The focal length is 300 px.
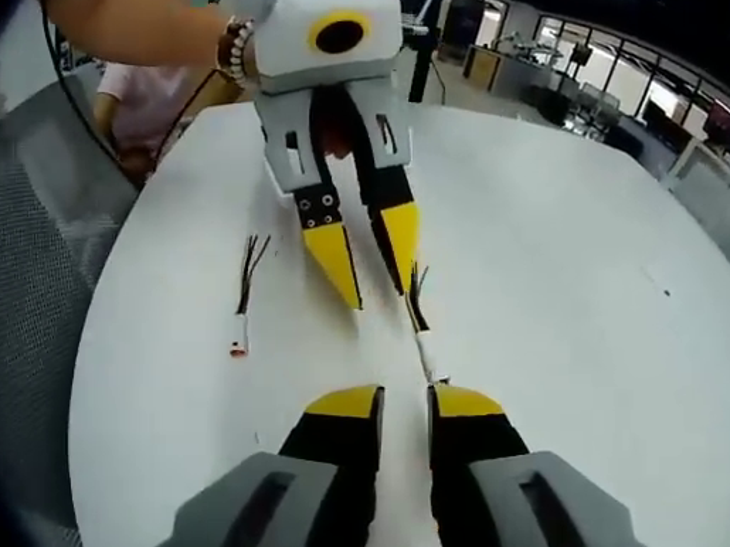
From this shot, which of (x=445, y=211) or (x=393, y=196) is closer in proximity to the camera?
(x=393, y=196)

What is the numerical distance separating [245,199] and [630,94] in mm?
6035

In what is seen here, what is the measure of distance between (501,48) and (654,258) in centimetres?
560.7

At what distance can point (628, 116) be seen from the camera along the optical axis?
101.73 inches

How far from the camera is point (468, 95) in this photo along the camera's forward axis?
340.5 centimetres

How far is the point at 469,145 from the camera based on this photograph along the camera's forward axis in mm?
397

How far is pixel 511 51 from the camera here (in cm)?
367.1

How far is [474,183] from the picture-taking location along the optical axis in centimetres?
32.0

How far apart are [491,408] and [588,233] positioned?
31.7 centimetres

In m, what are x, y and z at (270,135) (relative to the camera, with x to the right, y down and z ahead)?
(-0.054, -0.074, 0.147)

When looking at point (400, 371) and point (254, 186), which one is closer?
point (400, 371)

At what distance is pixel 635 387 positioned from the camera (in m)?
0.155

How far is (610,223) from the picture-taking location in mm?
312

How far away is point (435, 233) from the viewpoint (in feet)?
0.825

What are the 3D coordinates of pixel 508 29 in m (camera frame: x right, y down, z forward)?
(2.545, -4.594, 3.727)

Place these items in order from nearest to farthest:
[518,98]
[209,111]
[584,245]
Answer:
[584,245] < [209,111] < [518,98]

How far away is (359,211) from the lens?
0.261 metres

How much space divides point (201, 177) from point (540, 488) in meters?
0.353

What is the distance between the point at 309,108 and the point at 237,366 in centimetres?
15.3

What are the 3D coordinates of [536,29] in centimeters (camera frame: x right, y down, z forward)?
(313.7, -468.9, 356.6)

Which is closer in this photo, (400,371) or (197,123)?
(400,371)

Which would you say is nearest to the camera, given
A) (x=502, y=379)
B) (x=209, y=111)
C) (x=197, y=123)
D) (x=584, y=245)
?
(x=502, y=379)

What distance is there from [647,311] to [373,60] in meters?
0.341
